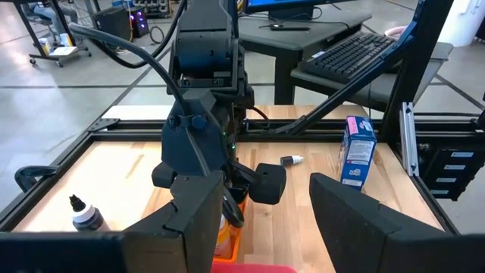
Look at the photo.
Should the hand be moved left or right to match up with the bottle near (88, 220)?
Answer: Left.
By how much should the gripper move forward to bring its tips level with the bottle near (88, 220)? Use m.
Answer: 0.180 meters.
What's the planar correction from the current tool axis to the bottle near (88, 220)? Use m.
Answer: Left: 0.227 meters, down: 0.165 meters.
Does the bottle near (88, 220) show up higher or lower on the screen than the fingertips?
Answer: Lower.
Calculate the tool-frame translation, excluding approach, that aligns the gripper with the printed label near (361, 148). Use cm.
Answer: Right: 18.2 centimeters, down: 9.8 centimeters.
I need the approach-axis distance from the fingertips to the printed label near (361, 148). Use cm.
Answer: 28.0 centimeters.
